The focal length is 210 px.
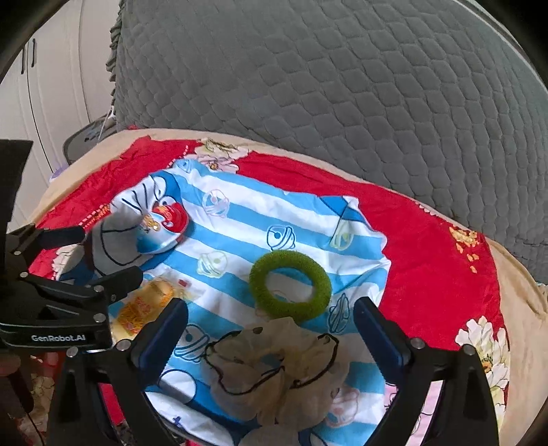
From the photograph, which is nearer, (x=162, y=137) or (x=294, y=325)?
(x=294, y=325)

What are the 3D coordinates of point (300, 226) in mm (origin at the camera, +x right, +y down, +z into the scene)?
(31, -15, 226)

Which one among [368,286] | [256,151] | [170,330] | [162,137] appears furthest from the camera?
[162,137]

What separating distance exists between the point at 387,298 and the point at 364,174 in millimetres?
296

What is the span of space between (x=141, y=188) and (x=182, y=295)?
0.154 metres

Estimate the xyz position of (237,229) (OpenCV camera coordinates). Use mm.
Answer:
(-41, -13, 246)

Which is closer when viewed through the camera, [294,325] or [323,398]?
[323,398]

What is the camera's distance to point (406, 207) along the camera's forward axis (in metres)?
0.294

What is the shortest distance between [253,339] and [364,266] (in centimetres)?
11.7

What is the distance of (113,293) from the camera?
0.346ft

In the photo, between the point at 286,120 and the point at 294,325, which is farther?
the point at 286,120

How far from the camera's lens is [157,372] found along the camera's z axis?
0.068 meters

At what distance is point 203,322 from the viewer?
181mm

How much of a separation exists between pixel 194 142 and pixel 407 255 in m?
0.415

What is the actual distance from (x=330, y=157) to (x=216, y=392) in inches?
17.15

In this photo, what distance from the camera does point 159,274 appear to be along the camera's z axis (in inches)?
8.19

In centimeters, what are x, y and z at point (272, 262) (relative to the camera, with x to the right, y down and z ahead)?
(0.0, 2.3, 21.2)

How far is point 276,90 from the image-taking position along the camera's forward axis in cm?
35.1

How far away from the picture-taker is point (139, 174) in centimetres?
30.4

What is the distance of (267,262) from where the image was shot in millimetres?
211

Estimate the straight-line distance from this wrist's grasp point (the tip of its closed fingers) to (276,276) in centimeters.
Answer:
8.8

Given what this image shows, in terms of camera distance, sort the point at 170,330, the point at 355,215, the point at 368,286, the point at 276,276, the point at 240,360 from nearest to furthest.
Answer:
the point at 170,330 < the point at 240,360 < the point at 368,286 < the point at 355,215 < the point at 276,276

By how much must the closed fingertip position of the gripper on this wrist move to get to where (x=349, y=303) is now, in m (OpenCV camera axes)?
(0.066, 0.018, 0.038)

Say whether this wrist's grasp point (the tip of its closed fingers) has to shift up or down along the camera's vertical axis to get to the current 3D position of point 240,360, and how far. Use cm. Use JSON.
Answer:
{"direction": "down", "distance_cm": 5.5}

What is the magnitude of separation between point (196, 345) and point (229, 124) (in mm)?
446

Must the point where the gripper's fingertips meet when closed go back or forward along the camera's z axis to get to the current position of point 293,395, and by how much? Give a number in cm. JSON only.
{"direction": "back", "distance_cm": 2.4}

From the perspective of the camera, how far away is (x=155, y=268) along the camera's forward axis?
0.700 feet
